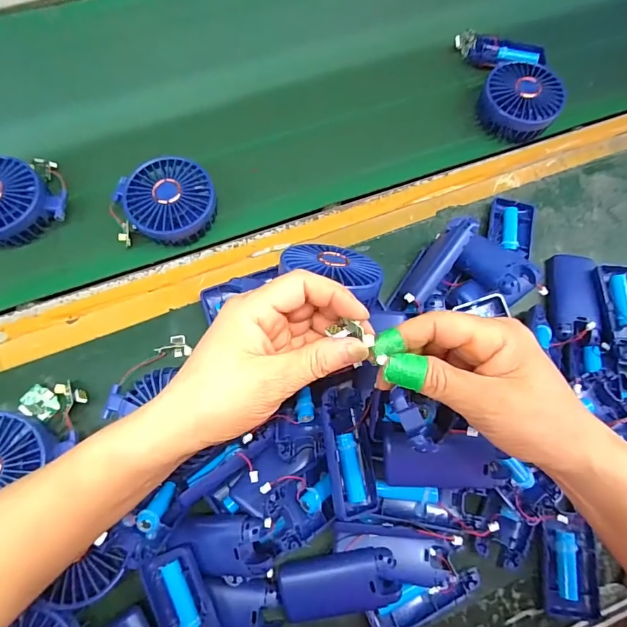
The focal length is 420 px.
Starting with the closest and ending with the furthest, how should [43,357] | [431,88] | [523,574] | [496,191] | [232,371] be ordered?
[232,371] → [523,574] → [43,357] → [496,191] → [431,88]

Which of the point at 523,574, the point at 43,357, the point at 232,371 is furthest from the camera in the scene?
the point at 43,357

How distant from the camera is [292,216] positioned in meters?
0.461

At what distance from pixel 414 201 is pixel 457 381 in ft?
0.894

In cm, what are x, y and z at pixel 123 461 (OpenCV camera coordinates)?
(-10.2, 7.9, 22.7)

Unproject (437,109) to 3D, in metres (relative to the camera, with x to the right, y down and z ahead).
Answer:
(0.148, -0.244, 0.506)

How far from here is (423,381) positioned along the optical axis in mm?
241

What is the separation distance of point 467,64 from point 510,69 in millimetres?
71

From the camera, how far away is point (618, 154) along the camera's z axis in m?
0.471

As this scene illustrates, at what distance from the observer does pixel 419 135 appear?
0.494m

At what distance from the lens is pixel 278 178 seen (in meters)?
0.475

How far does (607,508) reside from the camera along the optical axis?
23.8 cm

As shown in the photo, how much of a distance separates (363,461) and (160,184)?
316mm

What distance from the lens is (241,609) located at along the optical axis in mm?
332

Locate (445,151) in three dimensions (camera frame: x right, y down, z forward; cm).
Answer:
(15.1, -18.5, 48.5)

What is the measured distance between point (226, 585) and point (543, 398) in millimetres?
278

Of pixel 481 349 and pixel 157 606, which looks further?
pixel 157 606

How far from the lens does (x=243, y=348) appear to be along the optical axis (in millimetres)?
231

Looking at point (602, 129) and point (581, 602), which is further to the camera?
point (602, 129)

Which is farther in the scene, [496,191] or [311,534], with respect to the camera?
[496,191]

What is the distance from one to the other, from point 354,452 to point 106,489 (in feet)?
0.572

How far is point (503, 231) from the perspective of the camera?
17.32 inches

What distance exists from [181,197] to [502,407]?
0.341 meters
